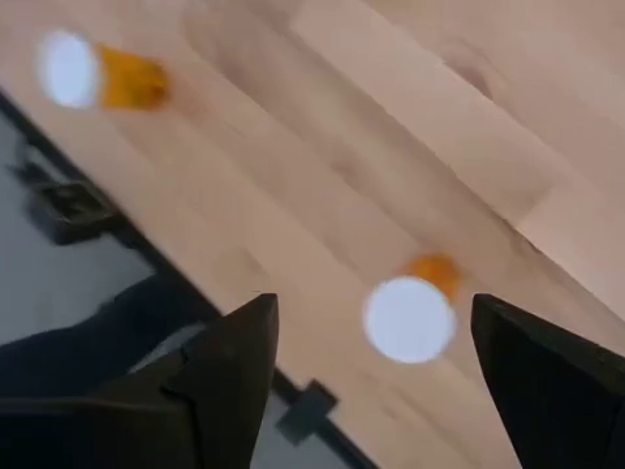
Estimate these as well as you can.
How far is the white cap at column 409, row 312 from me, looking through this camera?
Maybe 8.3 in.
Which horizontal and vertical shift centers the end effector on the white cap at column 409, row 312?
You'd go 0.9 in right and 2.1 in down.
